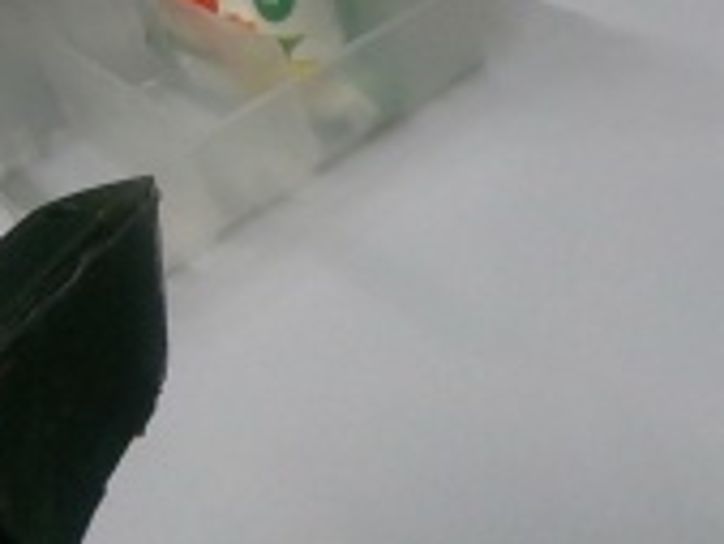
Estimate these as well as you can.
- Give the depth of the point at (563, 194) relative to the camera. Answer in cm.
- Depth: 35.4 centimetres.
- From this vantage point, how far off is the point at (224, 220)? Answer in cm.
- 36.9 centimetres from the camera.
- Camera distance of the point at (696, 533)? Answer in cm.
- It's roughly 24.7 centimetres from the lens.
- Estimate the real-world distance between the point at (302, 220) and the point at (563, 194). Answer in cm.
- Approximately 10.4 centimetres.
- Which of the point at (306, 314) or the point at (417, 122) is the shorter distance from the camera?
- The point at (306, 314) is nearer.
- How long would a straight line from the point at (696, 533) to the point at (306, 314) be? Answer in cm.
- About 15.0 centimetres, straight-line.
- I need to know: is the point at (580, 353) over 20 centimetres from the camera? Answer yes or no.
- yes
- Tell me how far into the scene the point at (302, 220) sits, measured from the camera. Answer in cm.
- 37.4 centimetres or so.
